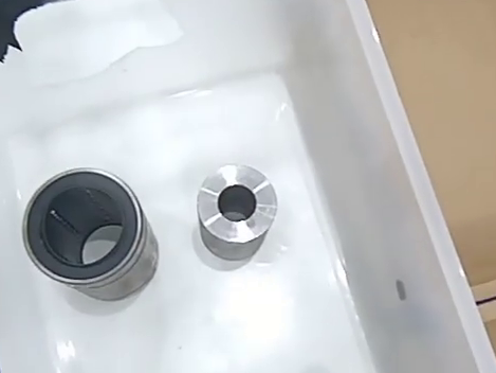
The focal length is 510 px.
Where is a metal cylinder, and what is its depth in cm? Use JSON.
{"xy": [88, 231], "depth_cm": 26.9}
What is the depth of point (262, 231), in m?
0.236
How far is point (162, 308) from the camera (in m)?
0.278
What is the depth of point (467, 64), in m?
0.309
